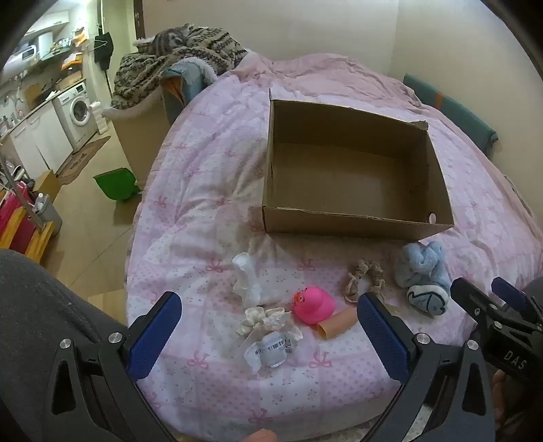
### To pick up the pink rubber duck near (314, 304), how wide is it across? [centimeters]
4.5 cm

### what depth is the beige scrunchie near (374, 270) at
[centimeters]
25.6 cm

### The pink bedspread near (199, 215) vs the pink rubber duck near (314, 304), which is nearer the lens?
The pink rubber duck

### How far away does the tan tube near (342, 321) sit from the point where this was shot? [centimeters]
21.5 cm

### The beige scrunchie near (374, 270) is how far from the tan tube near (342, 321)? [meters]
0.088 m

